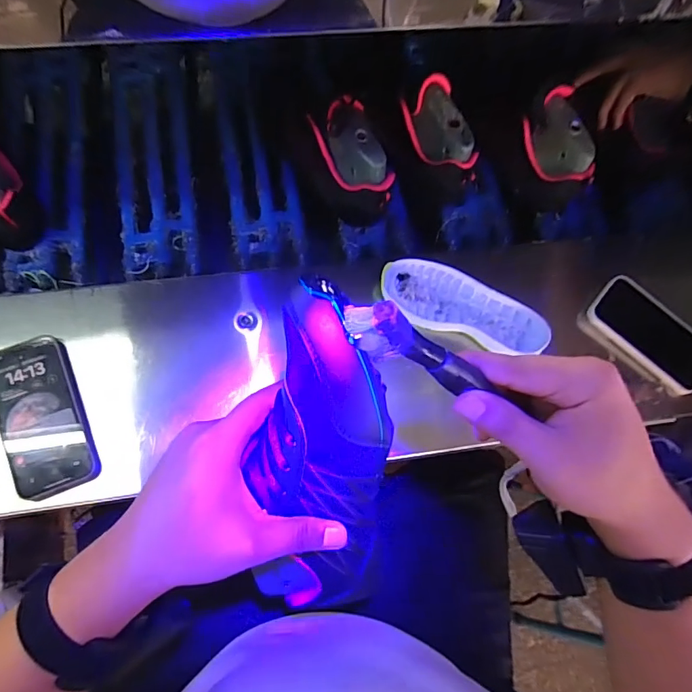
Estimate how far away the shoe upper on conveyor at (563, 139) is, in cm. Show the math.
Opposite edges: (559, 84), (559, 182)
Real size ~ 12.3 cm
Apparent size = 182 - 84 = 98 px
Focal length ~ 460 px
Depth = focal length * real size / apparent size = 460 * 12.3 / 98 = 57.7 cm
